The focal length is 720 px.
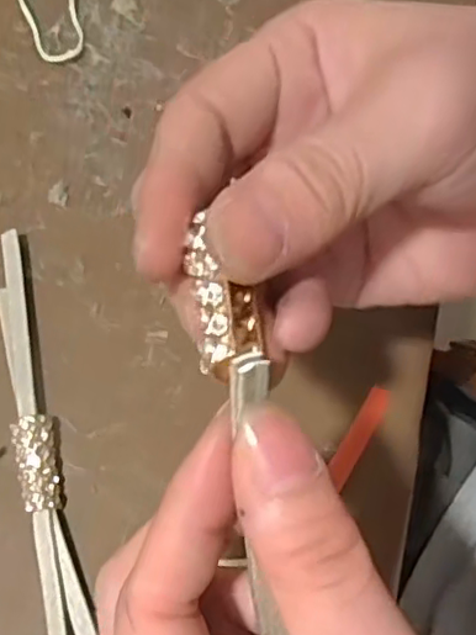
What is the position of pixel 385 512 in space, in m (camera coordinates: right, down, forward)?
(0.053, 0.072, 0.265)

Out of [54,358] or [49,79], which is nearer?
[54,358]

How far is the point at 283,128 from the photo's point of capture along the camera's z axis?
0.190 m

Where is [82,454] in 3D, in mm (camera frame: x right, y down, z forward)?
(-59, 51, 262)

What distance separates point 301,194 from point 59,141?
19.1 cm

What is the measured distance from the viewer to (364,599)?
0.421 ft

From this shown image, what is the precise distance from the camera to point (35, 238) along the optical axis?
296 mm

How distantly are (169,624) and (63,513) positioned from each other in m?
0.130

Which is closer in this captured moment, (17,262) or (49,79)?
(17,262)

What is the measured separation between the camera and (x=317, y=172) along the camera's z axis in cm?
15.7

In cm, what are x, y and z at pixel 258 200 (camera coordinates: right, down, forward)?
(0.3, -2.1, 15.0)

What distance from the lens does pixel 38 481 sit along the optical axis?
249 millimetres

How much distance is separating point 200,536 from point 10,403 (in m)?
0.153

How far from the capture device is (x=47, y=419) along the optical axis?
0.847 ft

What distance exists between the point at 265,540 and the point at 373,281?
97 mm

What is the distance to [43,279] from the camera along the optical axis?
0.291 metres

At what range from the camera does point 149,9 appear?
346 millimetres

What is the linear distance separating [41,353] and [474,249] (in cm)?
15.8

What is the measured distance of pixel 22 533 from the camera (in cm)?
24.9
